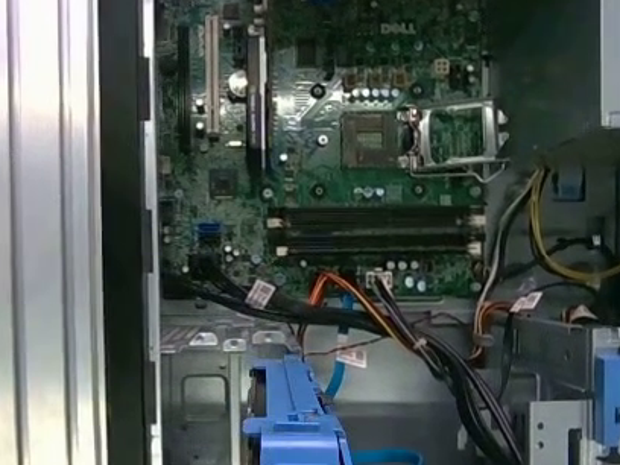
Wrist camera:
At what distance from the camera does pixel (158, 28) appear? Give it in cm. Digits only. 46
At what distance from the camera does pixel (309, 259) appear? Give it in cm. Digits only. 45
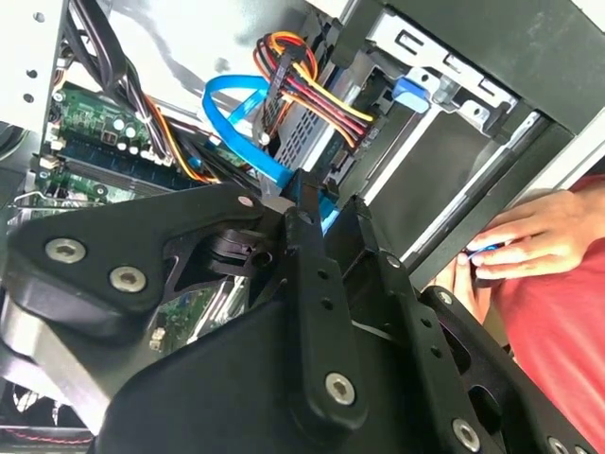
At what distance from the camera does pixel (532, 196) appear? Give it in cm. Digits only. 46
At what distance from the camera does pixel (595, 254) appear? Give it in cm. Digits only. 59
